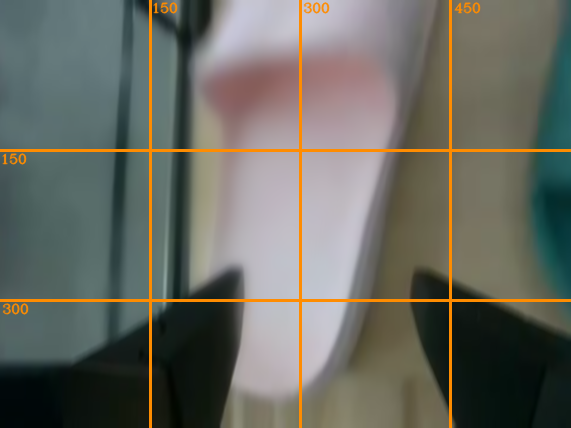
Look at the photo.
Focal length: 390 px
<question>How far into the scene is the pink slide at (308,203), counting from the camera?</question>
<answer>219 mm</answer>
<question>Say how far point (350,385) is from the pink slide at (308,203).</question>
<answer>120 mm</answer>
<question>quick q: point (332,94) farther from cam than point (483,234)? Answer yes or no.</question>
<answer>yes</answer>
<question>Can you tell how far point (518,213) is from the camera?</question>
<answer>167 mm</answer>
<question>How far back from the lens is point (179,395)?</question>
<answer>61 mm</answer>
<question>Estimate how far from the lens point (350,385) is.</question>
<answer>241 mm</answer>
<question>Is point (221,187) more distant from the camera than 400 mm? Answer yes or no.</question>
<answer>no</answer>
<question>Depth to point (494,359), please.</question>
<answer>68 mm</answer>
